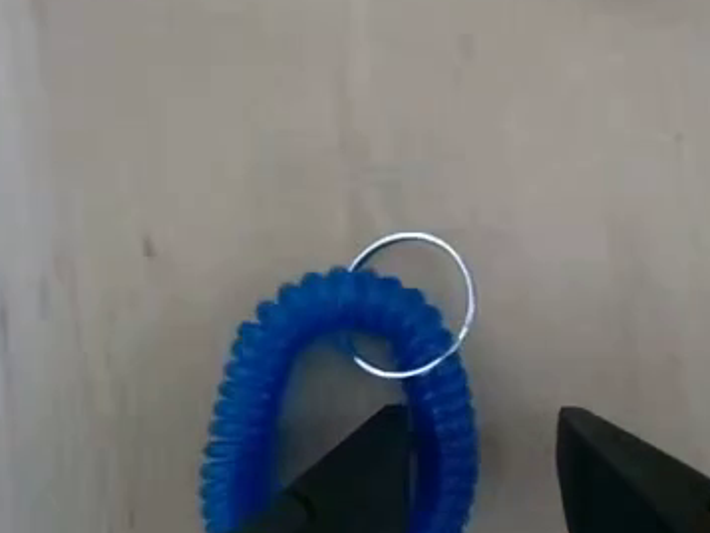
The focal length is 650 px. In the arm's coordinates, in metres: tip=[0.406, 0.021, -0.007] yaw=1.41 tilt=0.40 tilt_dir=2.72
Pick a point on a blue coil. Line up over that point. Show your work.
Blue coil: pixel (356, 301)
Where the gripper would land: (487, 431)
Error right in the image: about -0.023 m
Error up in the image: about 0.022 m
Image right, in the arm's axes = (cos(yaw), sin(yaw)) = (cos(1.41), sin(1.41)) = (0.160, 0.987)
Image up, in the arm's axes = (-sin(yaw), cos(yaw)) = (-0.987, 0.160)
Move = error right * image right + error up * image up = -0.023 * (0.160, 0.987) + 0.022 * (-0.987, 0.160) = (-0.025, -0.019) m
New position = tip + move = (0.406, 0.021) + (-0.025, -0.019) = (0.381, 0.002) m
Distance to move = sqrt((-0.025)^2 + (-0.019)^2) = 0.031 m
Lined up already (within 0.02 m)? 0.031 >= 0.02, so no
